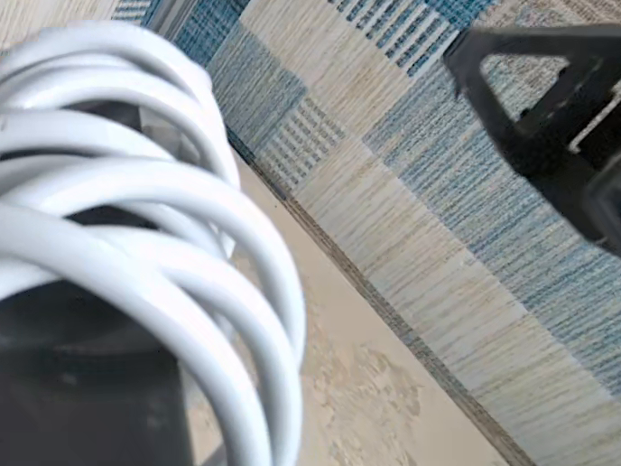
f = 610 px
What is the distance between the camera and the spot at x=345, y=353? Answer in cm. I'd say 68.3 cm.
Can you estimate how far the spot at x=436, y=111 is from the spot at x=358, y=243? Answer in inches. It comes to 6.6 in.
